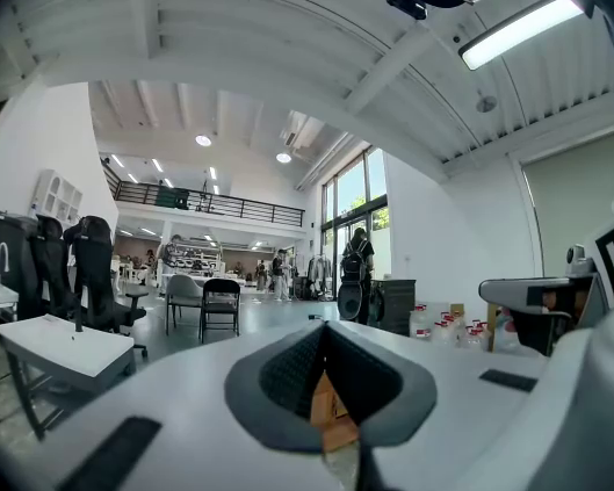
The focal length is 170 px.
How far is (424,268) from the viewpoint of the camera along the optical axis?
249.1 centimetres

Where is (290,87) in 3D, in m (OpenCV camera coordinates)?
(-0.161, -1.298, 1.138)

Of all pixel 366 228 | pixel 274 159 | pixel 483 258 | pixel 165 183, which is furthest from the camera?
pixel 274 159

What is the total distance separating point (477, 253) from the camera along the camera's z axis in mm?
1716

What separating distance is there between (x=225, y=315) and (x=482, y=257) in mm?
4221

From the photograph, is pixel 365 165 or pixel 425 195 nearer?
pixel 425 195

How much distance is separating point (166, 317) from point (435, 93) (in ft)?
12.728

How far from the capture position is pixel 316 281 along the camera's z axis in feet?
17.888

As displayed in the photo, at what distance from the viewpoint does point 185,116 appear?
433.6 cm

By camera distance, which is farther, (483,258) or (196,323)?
(196,323)

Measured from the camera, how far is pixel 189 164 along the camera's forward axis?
5398 millimetres

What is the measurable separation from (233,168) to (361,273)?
6329mm

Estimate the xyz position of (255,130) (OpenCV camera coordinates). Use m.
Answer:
(-1.806, -3.891, 5.227)

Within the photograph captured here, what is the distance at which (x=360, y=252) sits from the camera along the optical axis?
2160 mm

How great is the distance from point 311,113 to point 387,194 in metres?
2.598

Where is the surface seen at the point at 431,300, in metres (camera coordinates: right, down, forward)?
(1.946, 0.892, 2.325)

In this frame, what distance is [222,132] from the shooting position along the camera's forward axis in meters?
5.365

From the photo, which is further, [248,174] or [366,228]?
[248,174]

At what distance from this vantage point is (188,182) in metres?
5.579

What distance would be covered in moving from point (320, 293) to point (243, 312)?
262.0 centimetres

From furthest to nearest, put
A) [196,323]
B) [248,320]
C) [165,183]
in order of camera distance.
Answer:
1. [165,183]
2. [248,320]
3. [196,323]

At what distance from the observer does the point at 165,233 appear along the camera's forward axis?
507.5 cm

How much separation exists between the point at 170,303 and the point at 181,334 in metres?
0.416
